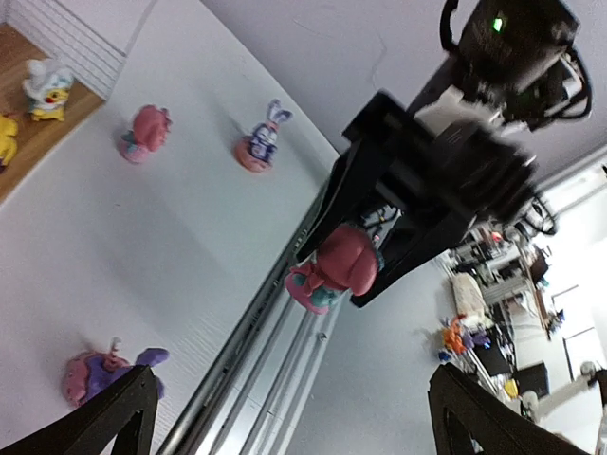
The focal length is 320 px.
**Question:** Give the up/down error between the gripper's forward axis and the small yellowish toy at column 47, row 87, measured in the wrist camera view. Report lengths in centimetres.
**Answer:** 10.4 cm up

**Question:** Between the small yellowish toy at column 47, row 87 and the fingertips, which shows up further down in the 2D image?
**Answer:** The fingertips

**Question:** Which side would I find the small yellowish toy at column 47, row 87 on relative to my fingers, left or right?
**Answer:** Left

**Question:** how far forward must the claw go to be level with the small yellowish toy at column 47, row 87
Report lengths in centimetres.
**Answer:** 17.2 cm

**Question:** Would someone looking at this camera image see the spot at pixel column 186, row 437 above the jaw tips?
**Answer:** No

